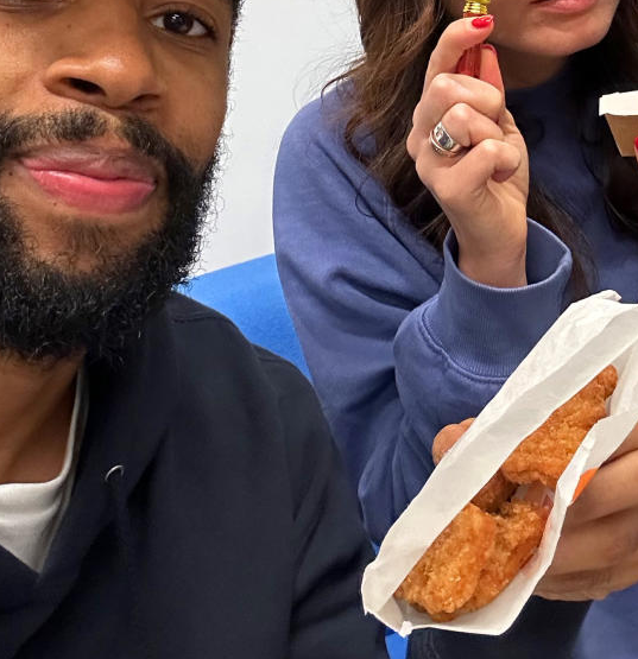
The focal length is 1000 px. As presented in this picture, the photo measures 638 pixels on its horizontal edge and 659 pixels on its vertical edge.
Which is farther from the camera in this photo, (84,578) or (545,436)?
(84,578)

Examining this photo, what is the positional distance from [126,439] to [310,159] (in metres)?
0.60

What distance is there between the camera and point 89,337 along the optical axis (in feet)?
3.50

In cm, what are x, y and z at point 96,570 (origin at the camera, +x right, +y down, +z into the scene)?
(-25, 27, 115)

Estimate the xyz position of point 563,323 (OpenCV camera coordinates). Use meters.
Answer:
(0.23, -0.01, 0.92)

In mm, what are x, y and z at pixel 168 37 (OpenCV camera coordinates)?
(-168, -326, 1117)

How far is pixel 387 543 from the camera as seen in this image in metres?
0.87

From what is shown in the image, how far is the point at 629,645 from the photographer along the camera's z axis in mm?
1429

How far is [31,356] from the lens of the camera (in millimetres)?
1072

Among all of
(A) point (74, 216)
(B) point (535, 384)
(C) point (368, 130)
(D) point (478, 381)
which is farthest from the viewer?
(C) point (368, 130)

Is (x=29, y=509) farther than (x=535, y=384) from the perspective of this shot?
Yes

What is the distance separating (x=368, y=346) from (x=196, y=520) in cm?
41

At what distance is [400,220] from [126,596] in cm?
67

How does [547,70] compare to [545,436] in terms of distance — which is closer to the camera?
[545,436]

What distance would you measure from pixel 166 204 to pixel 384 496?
0.61 m

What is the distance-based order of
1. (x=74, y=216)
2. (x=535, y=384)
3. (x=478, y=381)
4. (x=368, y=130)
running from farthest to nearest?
1. (x=368, y=130)
2. (x=478, y=381)
3. (x=74, y=216)
4. (x=535, y=384)

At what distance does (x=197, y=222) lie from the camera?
1.18 m

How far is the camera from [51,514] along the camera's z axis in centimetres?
114

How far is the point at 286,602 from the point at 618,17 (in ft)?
3.40

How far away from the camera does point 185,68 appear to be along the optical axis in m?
1.13

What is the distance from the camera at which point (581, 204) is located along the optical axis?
60.3 inches

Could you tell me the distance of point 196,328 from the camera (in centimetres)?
136

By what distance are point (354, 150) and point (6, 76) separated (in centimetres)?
64
